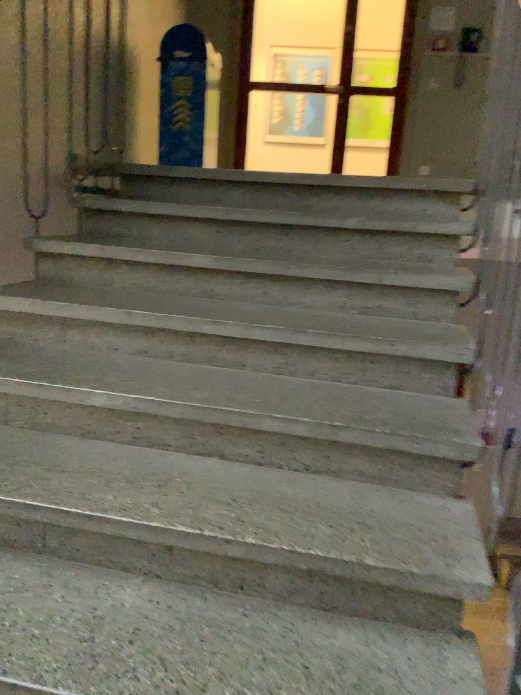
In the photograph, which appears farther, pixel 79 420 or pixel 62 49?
pixel 62 49

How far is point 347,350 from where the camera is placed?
169 centimetres

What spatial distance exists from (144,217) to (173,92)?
229 centimetres

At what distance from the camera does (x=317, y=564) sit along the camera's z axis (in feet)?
3.82

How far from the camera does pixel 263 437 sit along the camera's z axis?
4.85ft

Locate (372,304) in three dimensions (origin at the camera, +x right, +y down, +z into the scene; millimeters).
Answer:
(373, -119, 1907)

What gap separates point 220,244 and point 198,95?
2508 millimetres

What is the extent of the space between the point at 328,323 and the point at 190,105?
10.0 feet

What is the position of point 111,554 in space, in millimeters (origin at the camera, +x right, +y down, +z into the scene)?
(-333, 481, 1293)

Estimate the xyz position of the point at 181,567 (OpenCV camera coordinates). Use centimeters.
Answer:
(-17, 50, 127)

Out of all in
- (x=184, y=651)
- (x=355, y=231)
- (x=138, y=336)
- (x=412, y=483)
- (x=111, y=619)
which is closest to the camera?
(x=184, y=651)

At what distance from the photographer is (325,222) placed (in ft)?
7.20

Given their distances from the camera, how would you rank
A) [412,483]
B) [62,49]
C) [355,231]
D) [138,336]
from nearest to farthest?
[412,483] < [138,336] < [355,231] < [62,49]

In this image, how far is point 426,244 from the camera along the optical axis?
6.93ft

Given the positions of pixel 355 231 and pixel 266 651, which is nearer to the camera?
pixel 266 651

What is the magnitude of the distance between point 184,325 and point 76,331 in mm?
402

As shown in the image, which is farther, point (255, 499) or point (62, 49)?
point (62, 49)

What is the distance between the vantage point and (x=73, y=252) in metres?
2.21

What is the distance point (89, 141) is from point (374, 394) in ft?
8.49

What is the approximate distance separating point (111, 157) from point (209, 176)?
1379 mm

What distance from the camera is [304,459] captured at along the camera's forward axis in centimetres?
147

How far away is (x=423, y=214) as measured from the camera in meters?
2.19

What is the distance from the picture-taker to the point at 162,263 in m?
2.13
